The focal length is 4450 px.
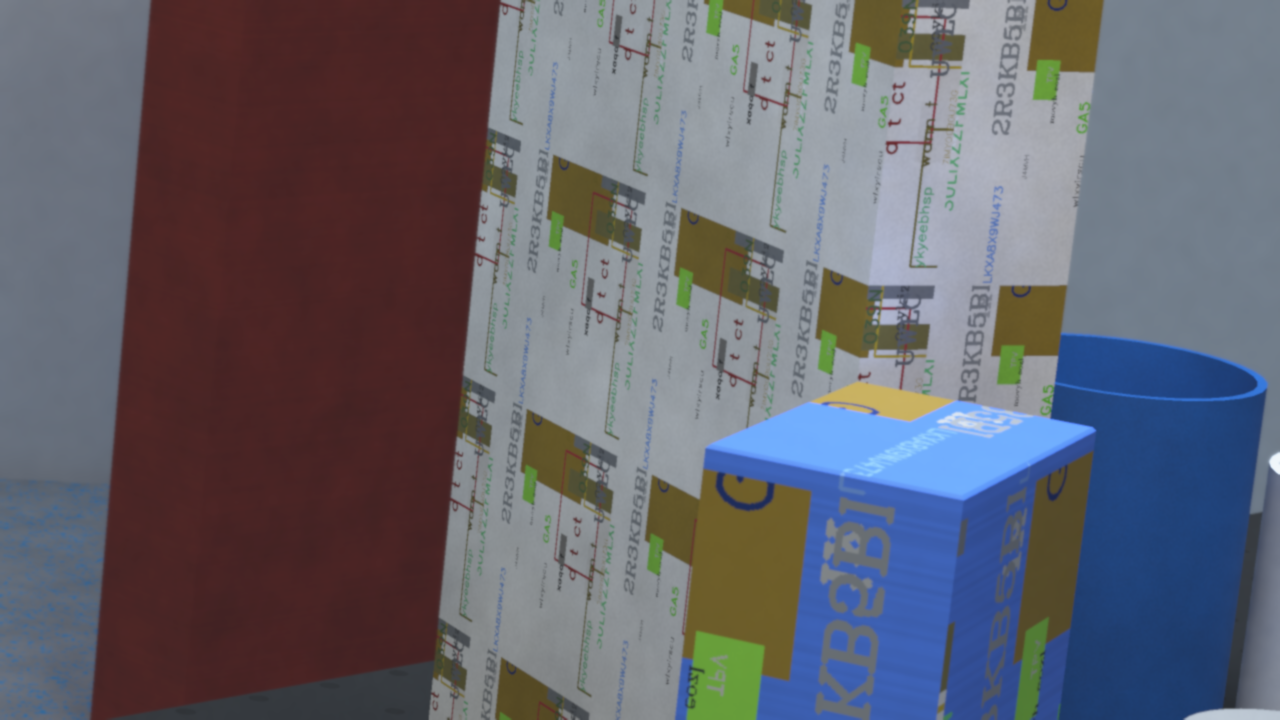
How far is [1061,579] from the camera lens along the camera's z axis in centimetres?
103.1

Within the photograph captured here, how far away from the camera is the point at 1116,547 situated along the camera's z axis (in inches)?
52.72

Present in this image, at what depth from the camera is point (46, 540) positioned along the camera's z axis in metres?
4.304

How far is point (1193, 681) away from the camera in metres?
1.360

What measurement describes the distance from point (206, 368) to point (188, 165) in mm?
163

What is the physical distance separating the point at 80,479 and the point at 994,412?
11.679 ft

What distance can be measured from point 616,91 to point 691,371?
3.25 inches

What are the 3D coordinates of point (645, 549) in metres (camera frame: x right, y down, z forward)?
(0.001, 0.049, 1.156)

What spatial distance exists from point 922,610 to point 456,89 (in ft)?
8.982

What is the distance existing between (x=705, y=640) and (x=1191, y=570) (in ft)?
1.301

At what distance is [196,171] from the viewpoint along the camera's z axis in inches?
139.38

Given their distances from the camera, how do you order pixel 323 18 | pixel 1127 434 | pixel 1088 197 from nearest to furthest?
pixel 1127 434 < pixel 323 18 < pixel 1088 197

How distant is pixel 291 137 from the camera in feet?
11.652

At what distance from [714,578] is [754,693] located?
27 mm

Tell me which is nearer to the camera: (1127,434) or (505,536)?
(505,536)

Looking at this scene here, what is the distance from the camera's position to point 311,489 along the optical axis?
3.655 metres

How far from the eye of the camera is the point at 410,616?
3775 millimetres

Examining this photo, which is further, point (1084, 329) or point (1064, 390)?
point (1084, 329)

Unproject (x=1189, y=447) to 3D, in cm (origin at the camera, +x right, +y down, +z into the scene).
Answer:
(16.5, 2.6, 133.7)

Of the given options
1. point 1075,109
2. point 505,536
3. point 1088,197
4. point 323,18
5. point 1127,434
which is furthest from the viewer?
point 1088,197

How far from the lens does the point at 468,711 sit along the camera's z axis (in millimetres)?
1245

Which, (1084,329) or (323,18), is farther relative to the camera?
(1084,329)

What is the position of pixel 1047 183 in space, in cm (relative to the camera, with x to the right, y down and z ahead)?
(9.9, -4.3, 107.9)
